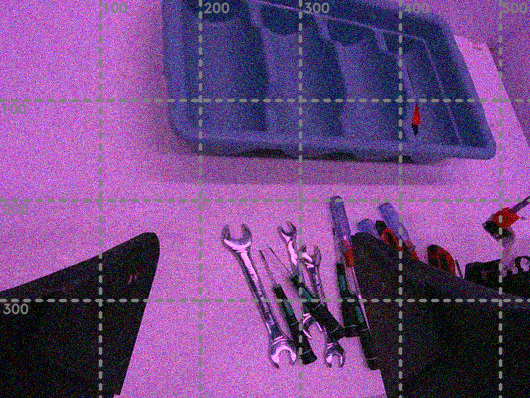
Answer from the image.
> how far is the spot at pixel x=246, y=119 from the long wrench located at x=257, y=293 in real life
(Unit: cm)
Roughly 23.9 cm.
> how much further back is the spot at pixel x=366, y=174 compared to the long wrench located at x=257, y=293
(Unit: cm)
Roughly 12.9 cm.
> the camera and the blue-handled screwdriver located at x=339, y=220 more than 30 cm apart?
Yep.
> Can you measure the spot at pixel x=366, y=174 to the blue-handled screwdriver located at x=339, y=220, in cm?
Roughly 11.0 cm.
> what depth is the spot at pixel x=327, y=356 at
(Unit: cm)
Roughly 39.6 cm.
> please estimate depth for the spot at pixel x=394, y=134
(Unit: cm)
Roughly 52.6 cm.
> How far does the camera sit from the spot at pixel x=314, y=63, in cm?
Roughly 52.5 cm.
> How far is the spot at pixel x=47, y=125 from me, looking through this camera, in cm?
Roughly 37.5 cm.
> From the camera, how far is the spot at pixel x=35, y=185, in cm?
Roughly 35.0 cm.
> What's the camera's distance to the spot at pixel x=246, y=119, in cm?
Roughly 45.8 cm.
